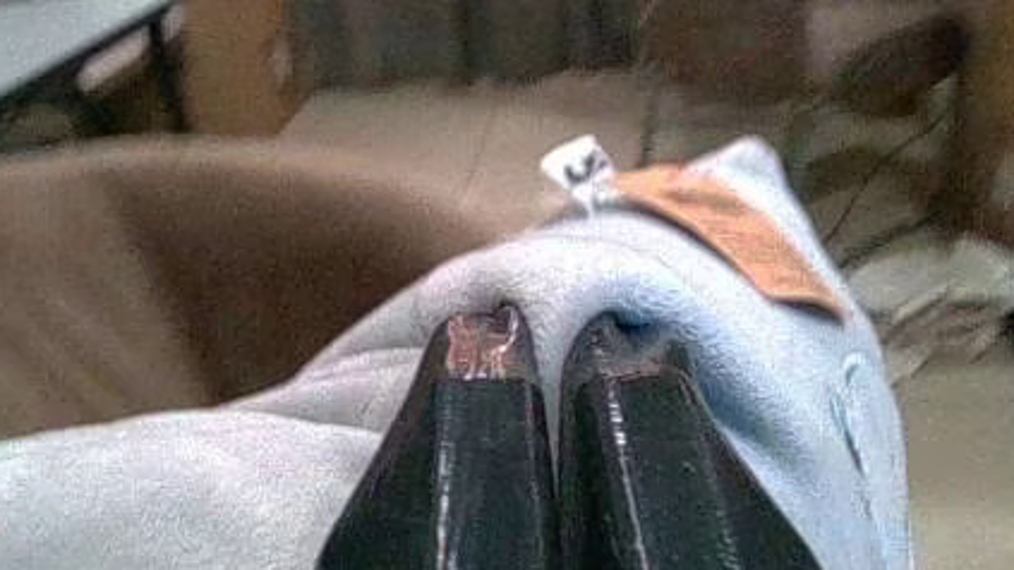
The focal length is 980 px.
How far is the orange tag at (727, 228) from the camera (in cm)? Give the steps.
Real span ≈ 3.9 cm
Edges: (646, 171), (842, 308)
Span in pixels = √((842 - 646)² + (308 - 171)²) = 239 px
Depth = focal length × real span / span in pixels = 980 × 3.9 / 239 = 16.0 cm
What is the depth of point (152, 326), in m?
0.729
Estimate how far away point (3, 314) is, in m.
0.654
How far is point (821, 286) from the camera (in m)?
0.147
